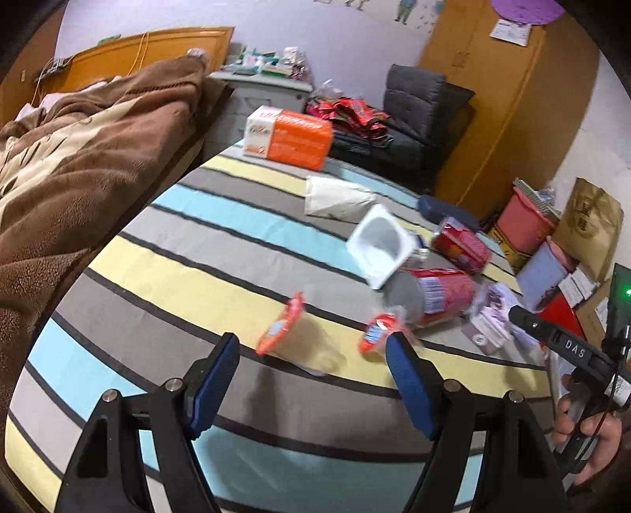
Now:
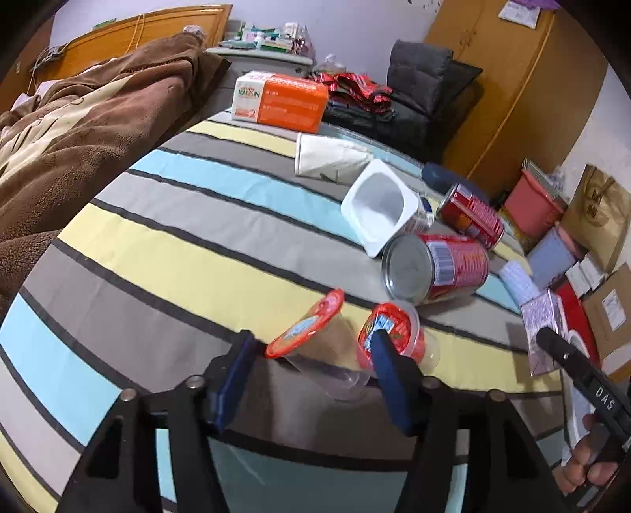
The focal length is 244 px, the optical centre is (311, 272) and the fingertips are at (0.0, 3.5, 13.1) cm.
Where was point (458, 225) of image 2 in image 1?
[450, 254]
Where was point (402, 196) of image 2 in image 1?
[401, 239]
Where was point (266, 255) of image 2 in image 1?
[287, 290]
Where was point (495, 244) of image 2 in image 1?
[483, 268]
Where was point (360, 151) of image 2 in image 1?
[363, 192]
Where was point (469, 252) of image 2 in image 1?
[456, 283]
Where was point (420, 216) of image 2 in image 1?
[415, 253]
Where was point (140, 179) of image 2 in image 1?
[166, 215]
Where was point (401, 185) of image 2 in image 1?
[399, 230]
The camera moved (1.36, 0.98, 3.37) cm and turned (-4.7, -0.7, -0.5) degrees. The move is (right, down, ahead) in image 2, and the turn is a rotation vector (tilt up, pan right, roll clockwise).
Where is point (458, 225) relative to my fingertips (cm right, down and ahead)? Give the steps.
In image 1: (450, 254)
Lens distortion: too large to triangulate
Depth by eye ~ 24.6 cm
Right of the camera ~ 17.3 cm
Down from the camera ~ -5.5 cm
Offset = (right, down, depth) - fingertips = (17.3, -5.5, 24.6) - (0.0, 3.5, 13.1) = (17.3, -9.0, 11.5) cm
Is that point where the fingertips would close? no
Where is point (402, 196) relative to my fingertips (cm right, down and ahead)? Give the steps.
In image 1: (401, 239)
Lens distortion: too large to triangulate
Depth by eye ~ 15.4 cm
Right of the camera ~ 6.3 cm
Down from the camera ~ -5.2 cm
Offset = (right, down, depth) - fingertips = (6.3, -5.2, 15.4) - (0.0, 3.5, 13.1) = (6.3, -8.7, 2.3) cm
Is that point where the fingertips would close? no
